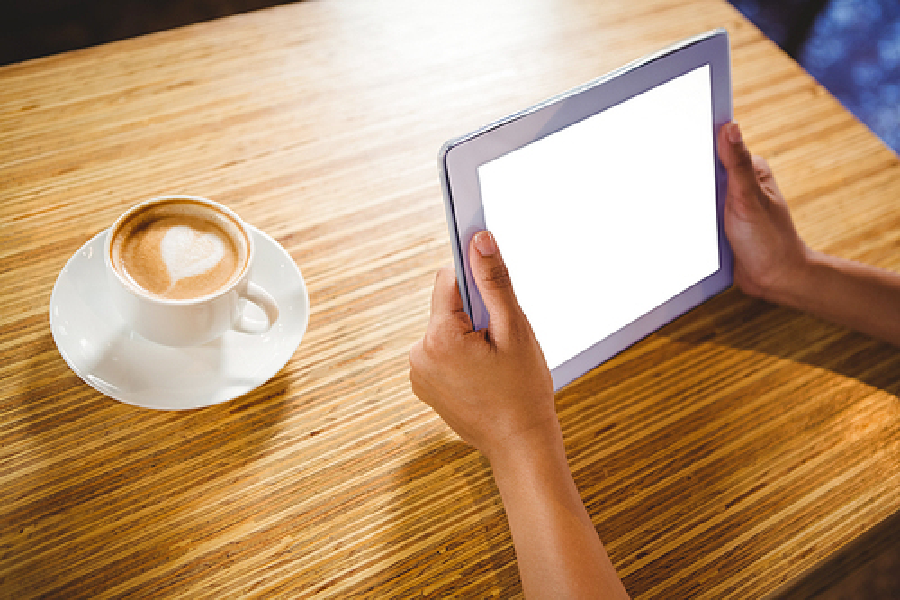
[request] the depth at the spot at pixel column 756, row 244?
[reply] 58.4 centimeters
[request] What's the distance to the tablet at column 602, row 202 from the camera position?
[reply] 46.0 centimeters
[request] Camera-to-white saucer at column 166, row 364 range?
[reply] 48.9 centimeters
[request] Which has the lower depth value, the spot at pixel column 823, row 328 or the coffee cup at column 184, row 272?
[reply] the coffee cup at column 184, row 272
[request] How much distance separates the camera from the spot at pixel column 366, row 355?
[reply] 53.2 centimeters
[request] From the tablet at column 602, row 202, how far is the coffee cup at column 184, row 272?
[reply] 26.3 centimeters
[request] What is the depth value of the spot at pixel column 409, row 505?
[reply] 48.0 centimeters
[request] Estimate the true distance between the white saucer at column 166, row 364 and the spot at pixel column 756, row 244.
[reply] 43.3 centimeters
